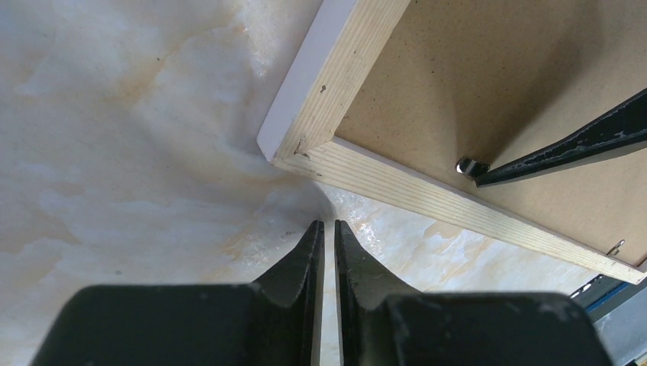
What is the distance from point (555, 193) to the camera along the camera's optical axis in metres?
0.200

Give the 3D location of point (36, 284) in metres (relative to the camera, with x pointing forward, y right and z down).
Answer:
(0.115, -0.103, 0.036)

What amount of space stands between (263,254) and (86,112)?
86 millimetres

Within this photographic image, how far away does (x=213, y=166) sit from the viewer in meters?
0.116

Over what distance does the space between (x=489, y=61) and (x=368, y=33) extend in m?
0.062

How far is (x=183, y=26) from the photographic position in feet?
0.297

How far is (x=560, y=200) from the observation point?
0.682ft

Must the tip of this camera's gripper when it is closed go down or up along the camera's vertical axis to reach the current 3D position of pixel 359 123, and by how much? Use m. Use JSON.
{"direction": "up", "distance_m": 0.040}

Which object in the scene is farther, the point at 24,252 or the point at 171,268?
the point at 171,268

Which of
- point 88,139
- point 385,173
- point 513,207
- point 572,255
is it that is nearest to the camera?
point 88,139

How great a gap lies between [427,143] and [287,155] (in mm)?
64

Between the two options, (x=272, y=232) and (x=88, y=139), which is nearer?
(x=88, y=139)

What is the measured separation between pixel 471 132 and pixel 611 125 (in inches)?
1.85

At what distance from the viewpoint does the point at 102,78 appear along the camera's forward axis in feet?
0.295

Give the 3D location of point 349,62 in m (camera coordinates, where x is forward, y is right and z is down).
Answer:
(0.094, 0.006, -0.034)

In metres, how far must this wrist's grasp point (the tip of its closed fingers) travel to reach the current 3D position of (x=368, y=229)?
0.026

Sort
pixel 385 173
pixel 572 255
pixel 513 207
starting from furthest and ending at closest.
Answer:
pixel 572 255, pixel 513 207, pixel 385 173

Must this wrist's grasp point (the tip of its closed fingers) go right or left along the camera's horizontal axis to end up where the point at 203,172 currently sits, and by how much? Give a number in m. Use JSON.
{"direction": "left", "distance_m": 0.044}

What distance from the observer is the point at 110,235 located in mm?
115

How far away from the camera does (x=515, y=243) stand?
0.193 m

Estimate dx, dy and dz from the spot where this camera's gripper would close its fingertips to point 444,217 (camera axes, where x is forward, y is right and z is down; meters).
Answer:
(0.001, 0.053, -0.003)

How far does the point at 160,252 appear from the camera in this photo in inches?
5.00

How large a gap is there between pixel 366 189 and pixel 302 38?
56 mm

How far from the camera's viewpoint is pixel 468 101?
13.3cm

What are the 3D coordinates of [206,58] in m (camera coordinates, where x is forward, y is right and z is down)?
(0.097, -0.036, -0.037)

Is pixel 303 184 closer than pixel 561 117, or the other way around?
pixel 303 184

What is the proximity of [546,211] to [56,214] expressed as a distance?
0.814 ft
